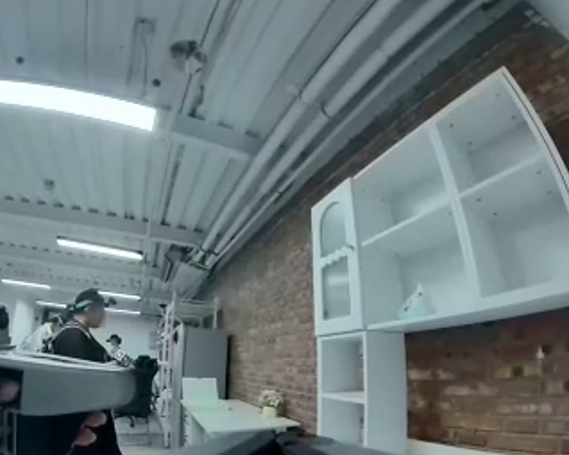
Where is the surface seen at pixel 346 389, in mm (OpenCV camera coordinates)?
(282, 697, 1026)

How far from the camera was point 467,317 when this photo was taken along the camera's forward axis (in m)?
0.68

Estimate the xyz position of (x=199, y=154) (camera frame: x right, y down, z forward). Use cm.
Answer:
(-75.6, -67.5, 244.6)

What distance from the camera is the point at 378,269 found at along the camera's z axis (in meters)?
1.02

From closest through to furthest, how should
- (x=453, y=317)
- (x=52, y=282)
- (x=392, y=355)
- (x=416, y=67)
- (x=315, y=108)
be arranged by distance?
1. (x=453, y=317)
2. (x=392, y=355)
3. (x=416, y=67)
4. (x=315, y=108)
5. (x=52, y=282)

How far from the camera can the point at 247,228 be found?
2.85 m

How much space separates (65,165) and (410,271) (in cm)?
314.7

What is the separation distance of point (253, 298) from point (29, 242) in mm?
4065

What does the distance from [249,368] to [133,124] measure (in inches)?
85.43

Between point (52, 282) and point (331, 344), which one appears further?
point (52, 282)

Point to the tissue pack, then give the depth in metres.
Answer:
[417, 305], 0.755 metres

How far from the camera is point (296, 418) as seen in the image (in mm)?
1469

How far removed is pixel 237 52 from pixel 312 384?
6.968 feet

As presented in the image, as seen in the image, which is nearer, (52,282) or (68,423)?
(68,423)

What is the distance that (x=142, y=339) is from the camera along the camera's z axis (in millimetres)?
3902

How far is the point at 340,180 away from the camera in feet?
5.90

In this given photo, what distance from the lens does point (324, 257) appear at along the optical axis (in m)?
1.21

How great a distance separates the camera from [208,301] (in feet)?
13.01
